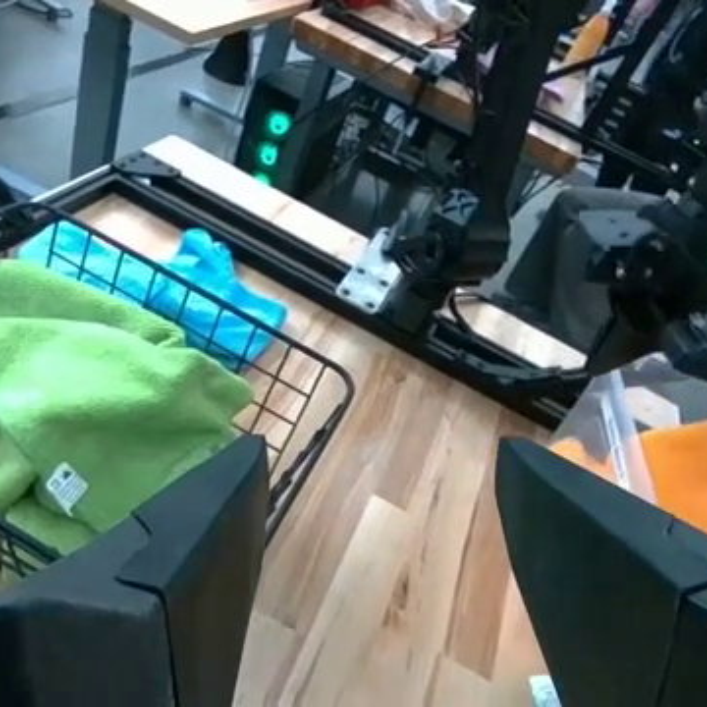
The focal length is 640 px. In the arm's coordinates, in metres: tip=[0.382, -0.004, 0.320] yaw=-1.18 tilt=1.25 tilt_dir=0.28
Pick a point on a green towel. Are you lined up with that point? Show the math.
Green towel: at (54, 393)
Going straight down, the gripper lands: below the image
Offset right in the image ≈ -0.108 m
Offset up in the image ≈ 0.194 m
Image right, in the arm's axes = (cos(yaw), sin(yaw)) = (cos(-1.18), sin(-1.18)) = (0.381, -0.925)
Image up, in the arm's axes = (-sin(yaw), cos(yaw)) = (0.925, 0.381)
Move = offset right × image right + offset up × image up = -0.108 × (0.381, -0.925) + 0.194 × (0.925, 0.381) = (0.138, 0.174) m
Goal = tip + move = (0.382, -0.004) + (0.138, 0.174) = (0.520, 0.170) m
Length of the move = √(0.138² + 0.174²) = 0.222 m
Lined up (within 0.02 m)? 0.222 ≥ 0.02, so no
